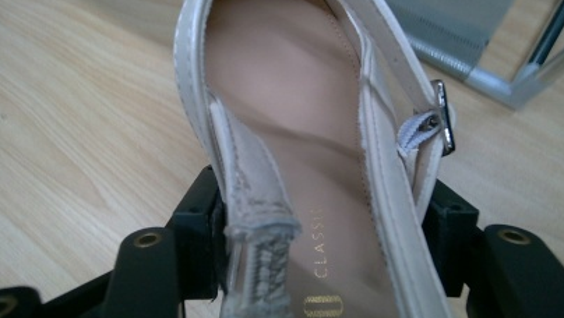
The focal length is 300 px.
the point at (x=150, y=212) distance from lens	17.5 centimetres.
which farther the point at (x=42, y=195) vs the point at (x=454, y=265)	The point at (x=42, y=195).
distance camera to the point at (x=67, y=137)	19.2 centimetres.
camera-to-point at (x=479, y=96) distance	18.5 centimetres.
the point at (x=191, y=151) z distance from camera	18.5 centimetres.
